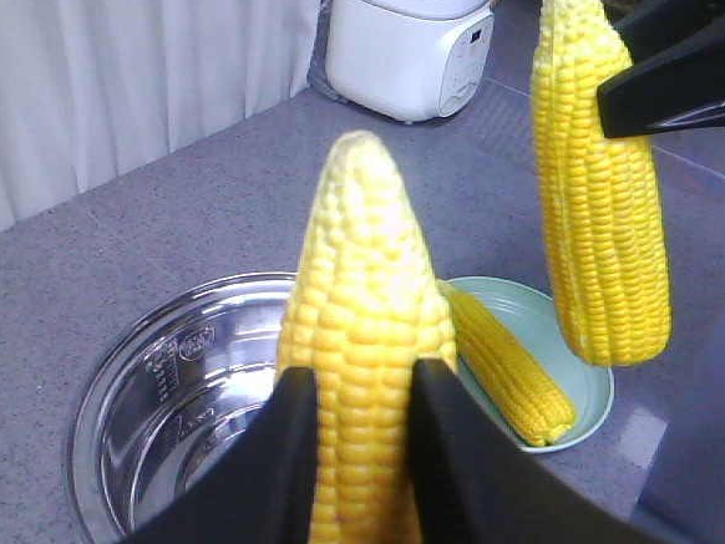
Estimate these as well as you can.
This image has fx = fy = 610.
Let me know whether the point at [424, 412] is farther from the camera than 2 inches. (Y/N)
Y
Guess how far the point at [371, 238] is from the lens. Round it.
11 centimeters
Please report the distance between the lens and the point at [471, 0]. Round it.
82 centimeters
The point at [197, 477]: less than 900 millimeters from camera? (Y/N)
Y
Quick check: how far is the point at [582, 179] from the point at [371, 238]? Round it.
18 centimeters
